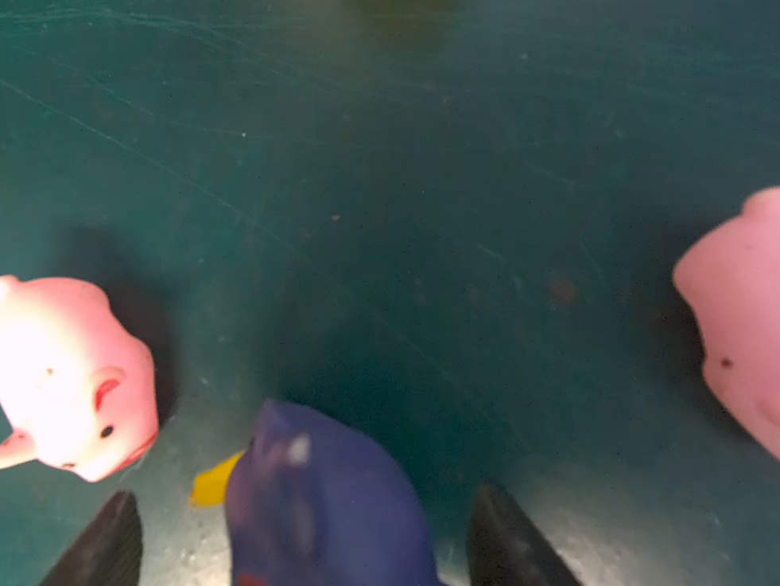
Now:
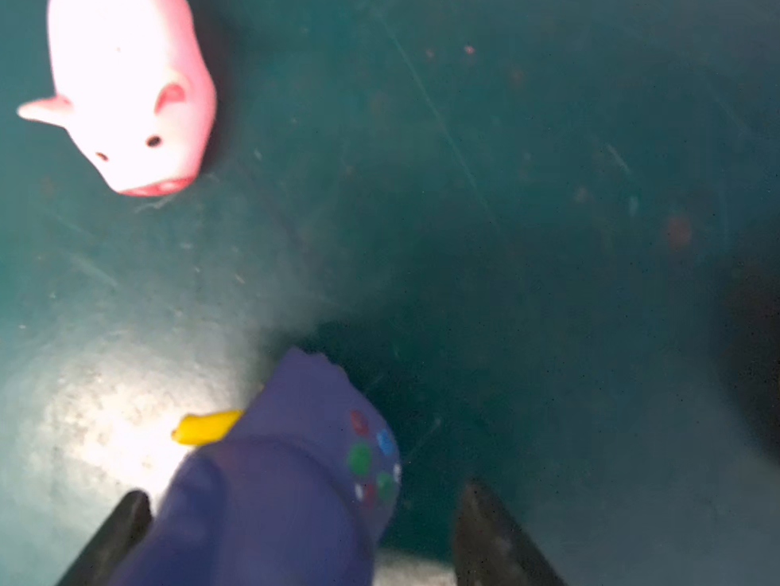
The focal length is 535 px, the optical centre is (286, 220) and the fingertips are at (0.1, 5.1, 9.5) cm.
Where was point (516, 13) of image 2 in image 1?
[358, 173]
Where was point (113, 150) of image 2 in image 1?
[76, 456]
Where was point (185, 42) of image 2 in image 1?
[105, 331]
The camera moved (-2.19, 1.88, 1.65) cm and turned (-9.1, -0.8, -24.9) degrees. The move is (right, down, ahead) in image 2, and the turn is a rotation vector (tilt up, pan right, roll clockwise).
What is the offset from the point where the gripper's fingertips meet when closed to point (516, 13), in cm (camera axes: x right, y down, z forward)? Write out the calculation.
Match in image 1: (358, 173)
Lens distortion: small
With the camera's turn undone = (358, 173) rotated by (9.1, 0.8, 24.9) degrees = (399, 126)
Parallax in x = 399 - 516 = -117 px
Pixels from centre = 399 - 286 = 113 px
Depth = (focal length · move right - pixels from centre · move ahead) / parallax = (535 · (-2.19) - 113 · 1.65) / (-117) = (-1171.65 - 186.45) / (-117) = -1358.1 / (-117) = 11.6 cm
Right of the camera ≈ 5.0 cm
Down from the camera ≈ -4.2 cm
From the fingertips = (right, down, depth) - fingertips = (5.0, -4.2, 11.6) - (0.1, 5.1, 9.5) = (4.9, -9.3, 2.1) cm
Between the fingers? no
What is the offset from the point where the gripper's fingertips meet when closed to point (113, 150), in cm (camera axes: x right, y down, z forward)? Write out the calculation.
Match in image 1: (76, 456)
Lens distortion: small, but non-square pixels can throw off triangulation
Depth ≈ 10.4 cm
Right of the camera = (x - centre x) · depth / focal length = (113 - 286) · 10.4 / 535 = -3.4 cm
Down from the camera = (y - centre y) · depth / focal length = (150 - 220) · 10.4 / 535 = -1.4 cm
From the fingertips = (right, down, depth) - fingertips = (-3.4, -1.4, 10.4) - (0.1, 5.1, 9.5) = (-3.5, -6.5, 0.9) cm
Between the fingers? no
